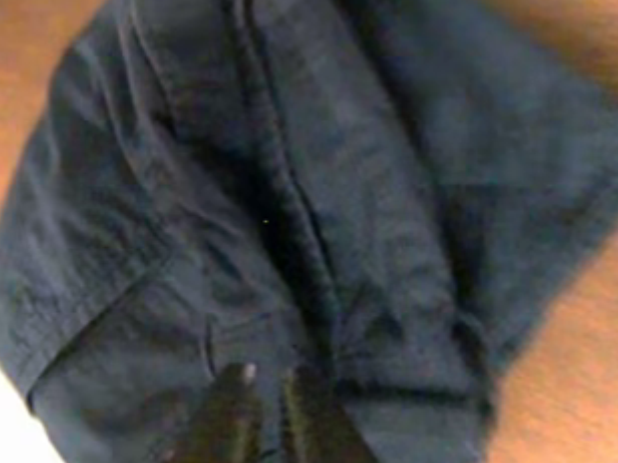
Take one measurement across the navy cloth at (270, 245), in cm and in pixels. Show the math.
Real size ≈ 24.2 cm
Endpoints: (48, 100), (494, 393)
Size in the image = √((494 − 48)² + (393 − 100)²) = 534 px
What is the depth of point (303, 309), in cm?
26.7
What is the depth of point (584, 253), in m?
0.231
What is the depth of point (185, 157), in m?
0.281
